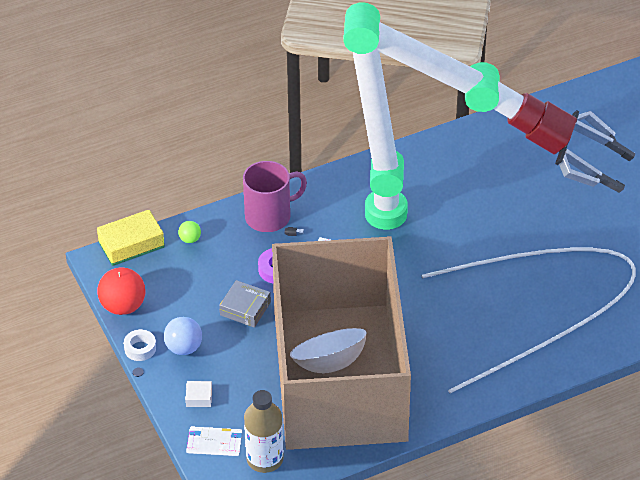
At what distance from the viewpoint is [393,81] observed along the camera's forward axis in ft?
16.421

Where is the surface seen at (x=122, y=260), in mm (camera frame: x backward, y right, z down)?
(-3576, -348, 36)

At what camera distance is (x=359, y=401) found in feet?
10.561

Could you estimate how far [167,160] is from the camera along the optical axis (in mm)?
4823

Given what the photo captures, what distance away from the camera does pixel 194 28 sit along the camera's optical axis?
5.146m

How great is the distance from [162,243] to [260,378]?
0.348 m

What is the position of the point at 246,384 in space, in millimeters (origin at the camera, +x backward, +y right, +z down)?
(-3390, -123, 242)

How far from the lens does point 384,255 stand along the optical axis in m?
3.409

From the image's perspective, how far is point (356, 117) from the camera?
16.137 ft

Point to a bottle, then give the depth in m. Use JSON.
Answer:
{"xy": [263, 433], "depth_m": 3.189}

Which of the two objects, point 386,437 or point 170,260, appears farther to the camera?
point 170,260

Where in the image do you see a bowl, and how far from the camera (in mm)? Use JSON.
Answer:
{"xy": [330, 350], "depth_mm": 3429}

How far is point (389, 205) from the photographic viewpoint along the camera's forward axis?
141.83 inches

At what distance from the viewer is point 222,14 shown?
204.02 inches

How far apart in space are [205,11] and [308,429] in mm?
2142

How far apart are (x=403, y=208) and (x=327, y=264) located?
263 millimetres

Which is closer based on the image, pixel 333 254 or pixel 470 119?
pixel 333 254

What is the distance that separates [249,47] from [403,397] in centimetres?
203.7
